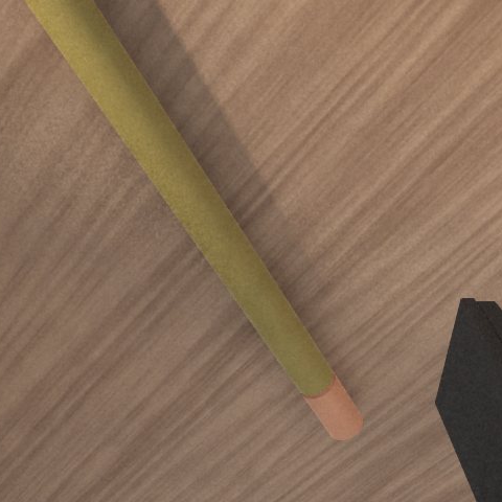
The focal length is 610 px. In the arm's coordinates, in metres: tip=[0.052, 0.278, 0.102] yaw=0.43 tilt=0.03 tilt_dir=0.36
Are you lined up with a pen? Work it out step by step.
Pen: at (194, 201)
Where the gripper would land: (153, 234)
Gap right in the image ~ 0.006 m
Gap up in the image ~ 0.009 m
Image right, in the arm's axes = (cos(yaw), sin(yaw)) = (cos(0.43), sin(0.43)) = (0.909, 0.417)
Image up, in the arm's axes = (-sin(yaw), cos(yaw)) = (-0.417, 0.909)
Move = gap right * image right + gap up * image up = 0.006 * (0.909, 0.417) + 0.009 * (-0.417, 0.909) = (0.002, 0.011) m
Target = tip + move = (0.052, 0.278) + (0.002, 0.011) = (0.054, 0.289) m
Distance to move = sqrt(0.002**2 + 0.011**2) = 0.011 m
Lined up (within 0.02 m)? 0.011 < 0.02, so yes
